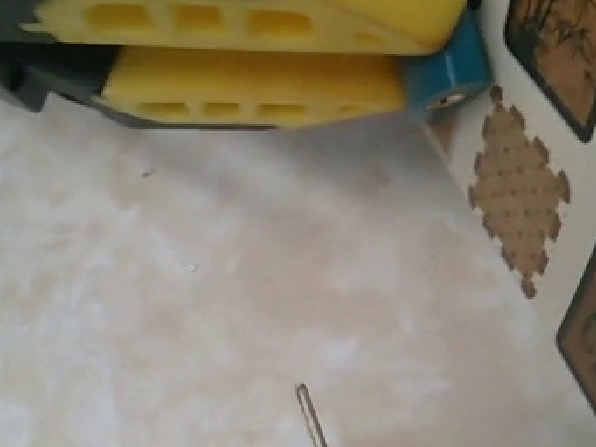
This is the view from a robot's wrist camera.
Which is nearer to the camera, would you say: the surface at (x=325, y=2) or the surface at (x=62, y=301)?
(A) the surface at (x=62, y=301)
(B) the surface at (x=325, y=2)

B

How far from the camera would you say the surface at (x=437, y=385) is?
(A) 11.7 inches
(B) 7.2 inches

B

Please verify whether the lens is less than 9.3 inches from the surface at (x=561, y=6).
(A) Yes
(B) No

A

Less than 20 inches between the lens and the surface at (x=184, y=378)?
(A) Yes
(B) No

A

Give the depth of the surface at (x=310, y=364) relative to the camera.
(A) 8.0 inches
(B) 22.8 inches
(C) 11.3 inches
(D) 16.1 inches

A

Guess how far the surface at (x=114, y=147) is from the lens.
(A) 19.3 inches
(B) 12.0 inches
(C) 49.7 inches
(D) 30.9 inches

B

